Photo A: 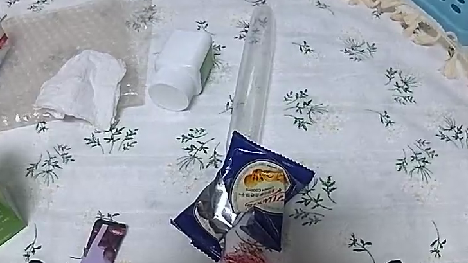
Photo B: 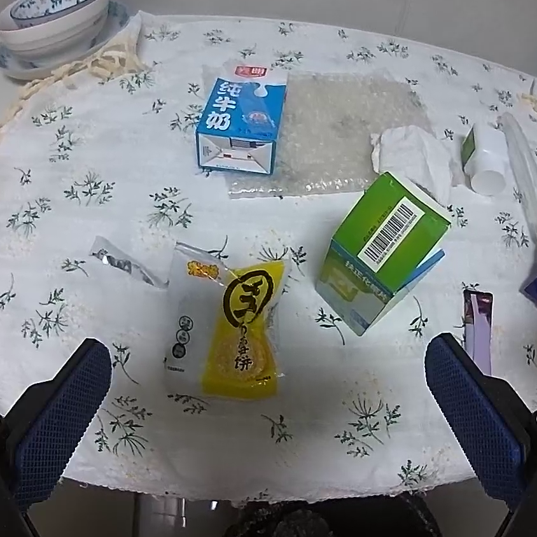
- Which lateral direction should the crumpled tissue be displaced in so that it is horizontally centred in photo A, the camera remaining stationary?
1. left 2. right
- 2
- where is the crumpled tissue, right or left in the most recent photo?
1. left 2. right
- 2
